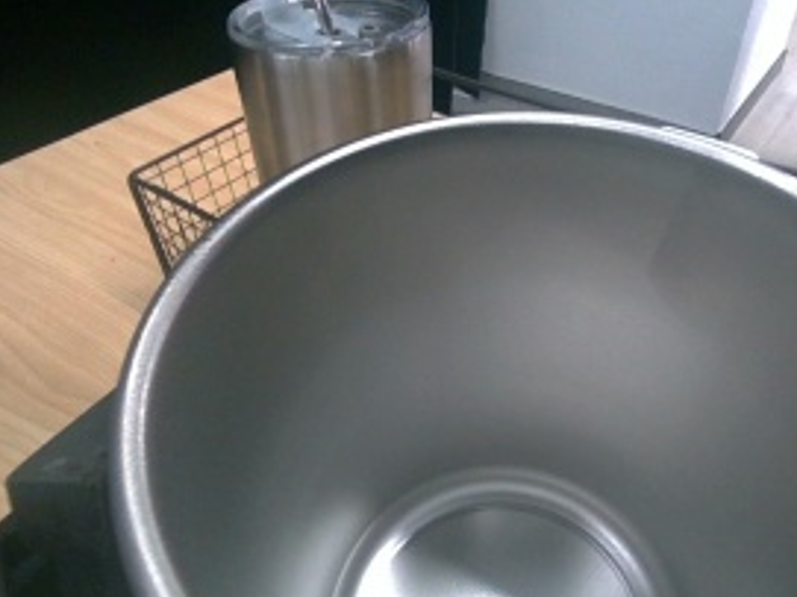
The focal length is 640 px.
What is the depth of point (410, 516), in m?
0.121
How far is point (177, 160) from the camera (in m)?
0.509
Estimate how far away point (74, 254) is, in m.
0.418
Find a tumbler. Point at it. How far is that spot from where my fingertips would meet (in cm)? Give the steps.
Where the fingertips would meet: pixel (528, 360), depth ≈ 11.2 cm
Tumbler: pixel (330, 72), depth ≈ 25.3 cm
Ahead = object depth − fingertip depth = 25.3 − 11.2 = 14.1 cm
Right of the fingertips ≈ -6.7 cm
Down from the fingertips ≈ -10.6 cm
Distance = √(ahead² + right² + down²) = √(14.1² + (-6.7)² + (-10.6)²) = 18.9 cm
